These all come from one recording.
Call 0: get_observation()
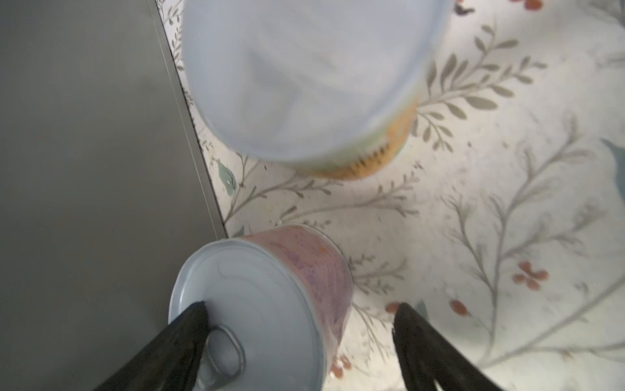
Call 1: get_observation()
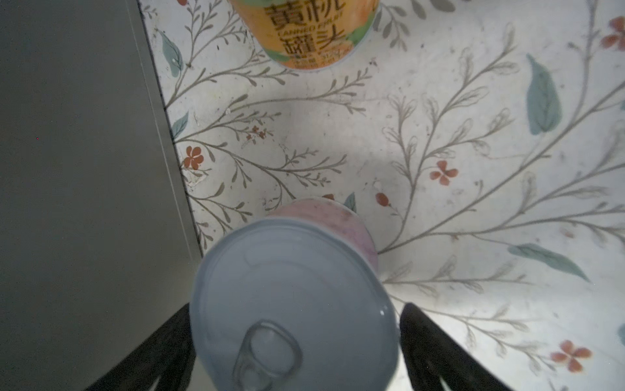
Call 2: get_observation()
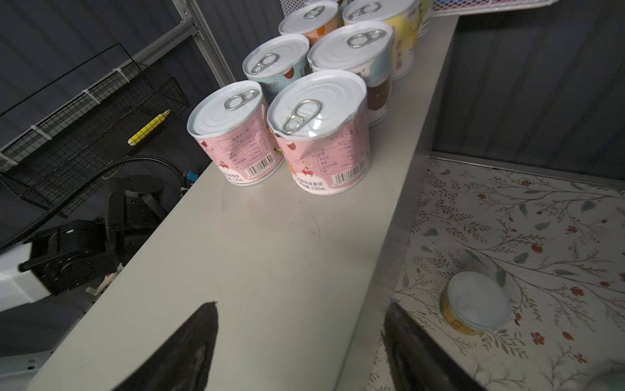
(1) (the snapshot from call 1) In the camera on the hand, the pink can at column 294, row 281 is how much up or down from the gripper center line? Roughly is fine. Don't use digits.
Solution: up twenty-eight millimetres
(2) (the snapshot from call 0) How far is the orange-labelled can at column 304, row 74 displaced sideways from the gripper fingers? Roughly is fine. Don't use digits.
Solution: right two millimetres
